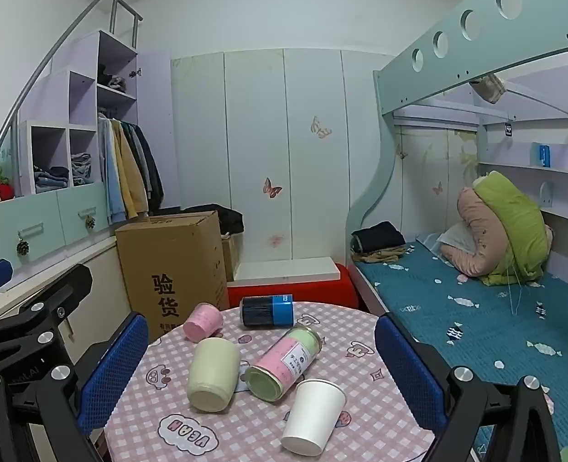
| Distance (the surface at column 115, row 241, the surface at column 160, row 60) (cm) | 126 |
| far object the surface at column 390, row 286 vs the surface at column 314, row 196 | surface at column 314, row 196 |
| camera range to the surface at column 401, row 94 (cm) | 135 |
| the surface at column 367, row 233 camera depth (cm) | 171 |
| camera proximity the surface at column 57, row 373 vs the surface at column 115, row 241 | surface at column 57, row 373 |
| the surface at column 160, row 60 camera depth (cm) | 151 |
